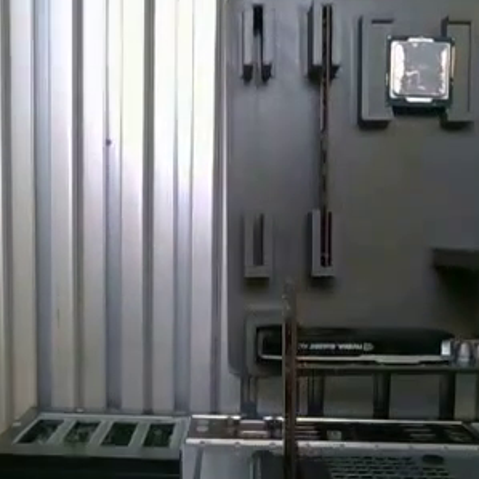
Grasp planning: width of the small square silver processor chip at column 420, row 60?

The small square silver processor chip at column 420, row 60: about 3.4 cm.

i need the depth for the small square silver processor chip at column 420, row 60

I'd say 33.4 cm.

